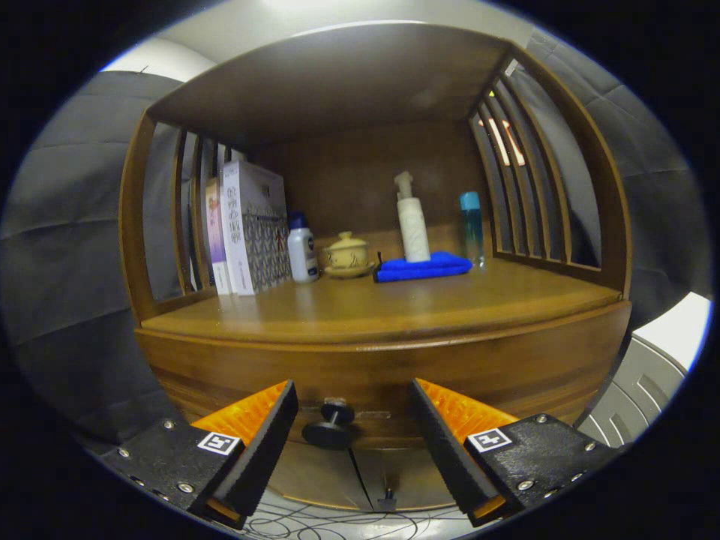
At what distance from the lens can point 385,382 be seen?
0.162m

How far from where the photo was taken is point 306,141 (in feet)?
1.665

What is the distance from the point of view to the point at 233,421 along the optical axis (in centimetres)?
8.3

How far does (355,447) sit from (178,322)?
25.3 centimetres

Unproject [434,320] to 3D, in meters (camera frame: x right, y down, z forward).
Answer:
(0.056, 0.043, 0.175)

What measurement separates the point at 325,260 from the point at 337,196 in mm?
165

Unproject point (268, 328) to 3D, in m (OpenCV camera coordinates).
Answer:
(-0.079, 0.058, 0.197)

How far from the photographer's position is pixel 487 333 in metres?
0.152

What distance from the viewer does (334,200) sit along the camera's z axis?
0.519 metres

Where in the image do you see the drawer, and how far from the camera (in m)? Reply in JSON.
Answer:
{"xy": [381, 376], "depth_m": 0.161}

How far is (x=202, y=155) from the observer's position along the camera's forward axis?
0.352 m

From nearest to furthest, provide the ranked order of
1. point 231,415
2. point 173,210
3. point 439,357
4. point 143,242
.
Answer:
point 231,415
point 439,357
point 143,242
point 173,210

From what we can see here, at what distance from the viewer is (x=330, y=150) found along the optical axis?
0.503m

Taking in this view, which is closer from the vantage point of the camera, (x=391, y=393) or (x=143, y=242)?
(x=391, y=393)

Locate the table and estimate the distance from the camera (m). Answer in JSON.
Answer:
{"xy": [389, 307], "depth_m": 0.222}

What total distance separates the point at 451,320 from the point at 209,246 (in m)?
0.408

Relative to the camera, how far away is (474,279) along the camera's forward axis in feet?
0.960

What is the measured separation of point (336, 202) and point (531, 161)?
0.398 meters

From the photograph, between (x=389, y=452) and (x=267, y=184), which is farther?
(x=267, y=184)
